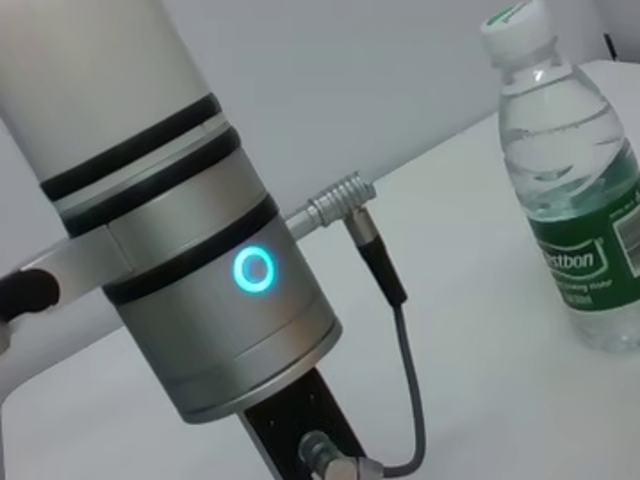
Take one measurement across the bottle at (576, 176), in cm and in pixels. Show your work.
Physical size ≈ 5.8 cm
Endpoints: (519, 200), (633, 154)
Size in pixels = sqrt((633 - 519)^2 + (200 - 154)^2) = 123 px
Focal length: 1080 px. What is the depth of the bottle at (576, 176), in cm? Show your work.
Distance = focal length * physical size / size in pixels = 1080 * 5.8 / 123 = 50.9 cm
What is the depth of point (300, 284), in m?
0.349
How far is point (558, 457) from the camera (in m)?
0.498
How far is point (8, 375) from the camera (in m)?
0.905
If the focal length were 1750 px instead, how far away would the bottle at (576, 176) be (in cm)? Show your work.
Distance = focal length * physical size / size in pixels = 1750 * 5.8 / 123 = 82.5 cm
